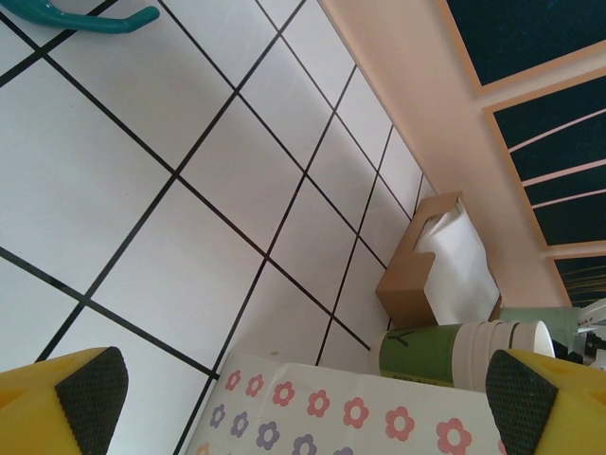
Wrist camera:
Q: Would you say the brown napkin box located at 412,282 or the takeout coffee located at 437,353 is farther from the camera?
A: the brown napkin box
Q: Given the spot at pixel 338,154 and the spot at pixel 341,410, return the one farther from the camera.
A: the spot at pixel 338,154
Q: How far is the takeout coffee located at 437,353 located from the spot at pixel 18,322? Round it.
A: 32 cm
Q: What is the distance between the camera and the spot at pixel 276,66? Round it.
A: 36 cm
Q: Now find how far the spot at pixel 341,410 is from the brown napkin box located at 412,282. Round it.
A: 24 cm
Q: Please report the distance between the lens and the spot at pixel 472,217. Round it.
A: 67 cm
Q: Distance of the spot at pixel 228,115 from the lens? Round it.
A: 30 cm
